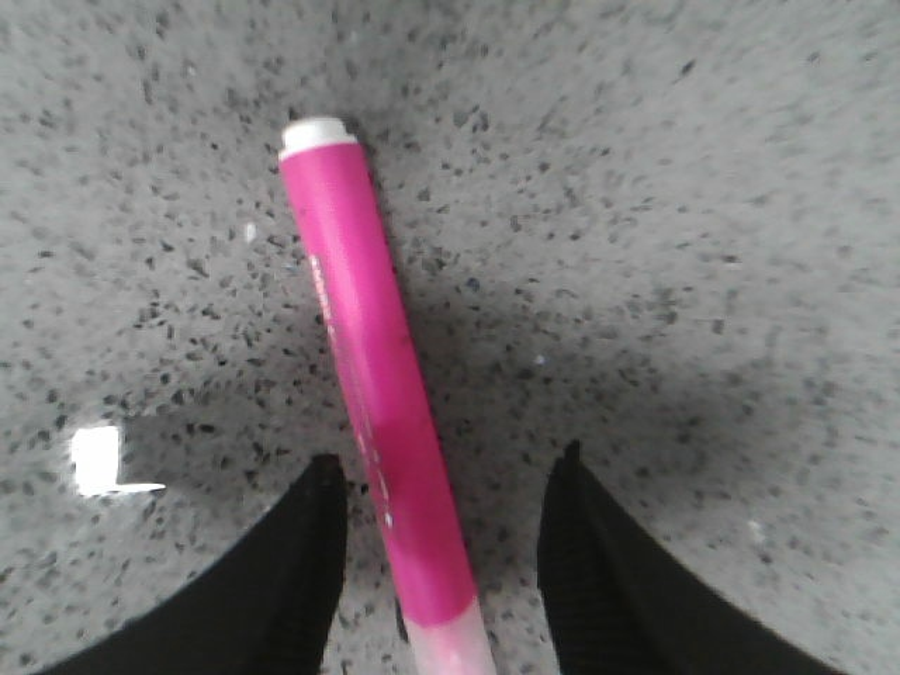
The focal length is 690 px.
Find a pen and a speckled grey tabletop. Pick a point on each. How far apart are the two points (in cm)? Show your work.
Pen: pixel (376, 421), depth: about 13.3 cm
Speckled grey tabletop: pixel (677, 211), depth: about 15.0 cm
Difference across the image: about 7.6 cm
Depth difference = 15.0 - 13.3 = 1.7 cm
Total distance = sqrt(difference across the image^2 + depth difference^2) = sqrt(7.6^2 + 1.7^2) = 7.8 cm
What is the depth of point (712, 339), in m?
0.15
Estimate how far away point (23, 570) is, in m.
0.14
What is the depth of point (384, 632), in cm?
15.0
